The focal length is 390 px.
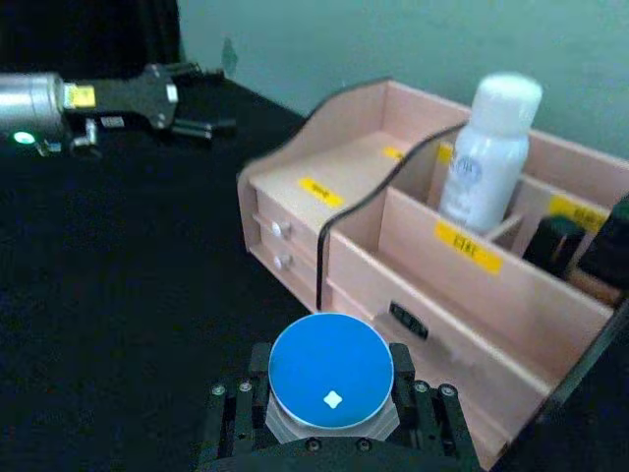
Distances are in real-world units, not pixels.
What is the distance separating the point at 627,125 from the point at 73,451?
1.616 ft

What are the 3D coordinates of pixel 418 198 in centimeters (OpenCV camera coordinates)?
(9.2, -3.3, 33.4)

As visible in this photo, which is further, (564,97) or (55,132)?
(564,97)

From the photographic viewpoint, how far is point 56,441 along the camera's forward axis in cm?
25.1

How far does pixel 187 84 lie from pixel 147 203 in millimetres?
149

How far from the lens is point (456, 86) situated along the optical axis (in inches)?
17.24

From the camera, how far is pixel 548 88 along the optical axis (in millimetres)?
367

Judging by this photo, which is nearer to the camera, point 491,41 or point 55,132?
point 55,132

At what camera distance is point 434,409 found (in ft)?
0.442

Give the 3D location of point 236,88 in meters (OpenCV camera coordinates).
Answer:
(-0.153, -0.299, 0.778)

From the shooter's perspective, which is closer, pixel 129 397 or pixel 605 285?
pixel 605 285

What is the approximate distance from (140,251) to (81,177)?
0.638ft

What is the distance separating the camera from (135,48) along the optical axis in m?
0.884

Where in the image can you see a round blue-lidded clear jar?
[331,370]

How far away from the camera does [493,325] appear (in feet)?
0.862

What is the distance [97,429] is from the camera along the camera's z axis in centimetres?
25.6

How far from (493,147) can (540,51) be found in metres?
0.204

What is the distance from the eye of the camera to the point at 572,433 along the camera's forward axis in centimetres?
25.4
